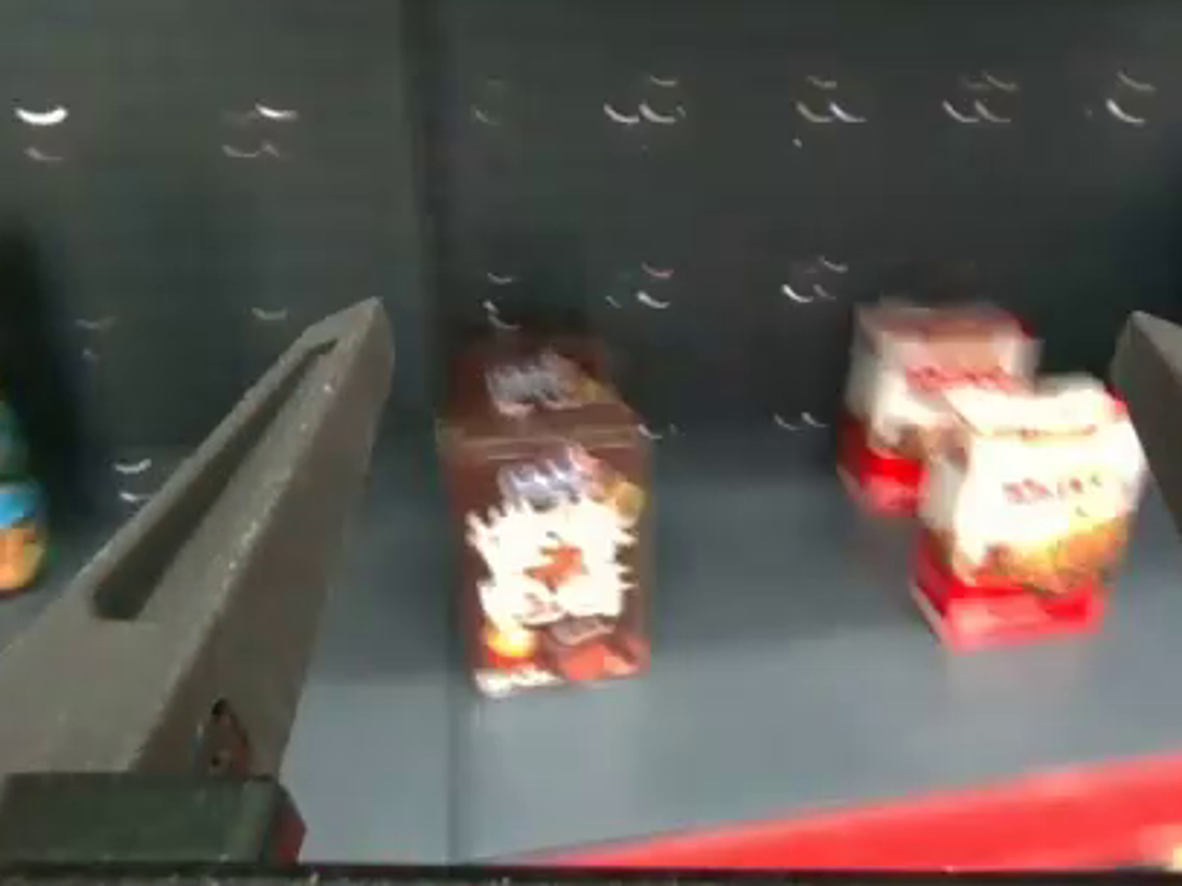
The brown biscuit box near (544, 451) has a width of 3 in.
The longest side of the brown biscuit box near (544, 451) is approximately 7 in.
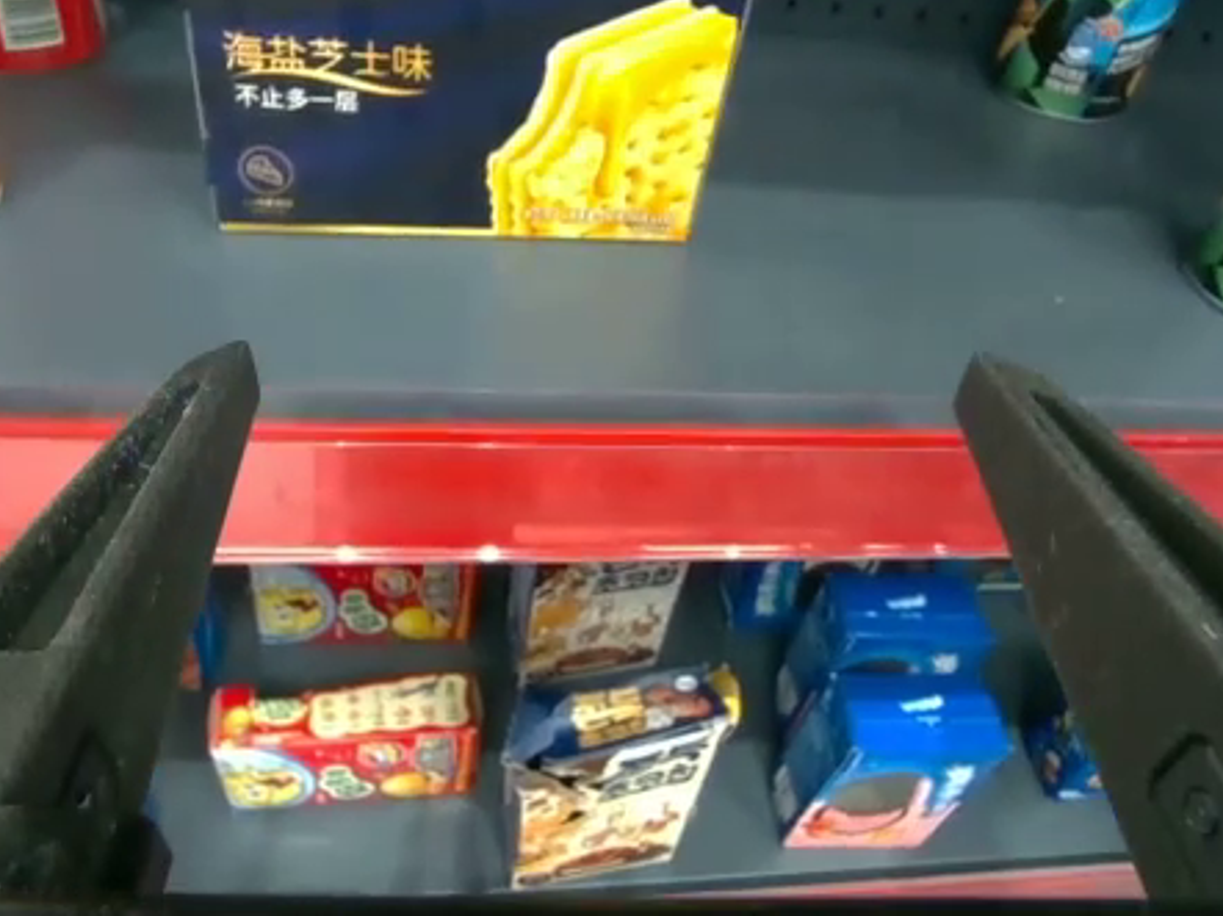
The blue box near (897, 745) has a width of 5 in.
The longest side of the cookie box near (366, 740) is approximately 6 in.
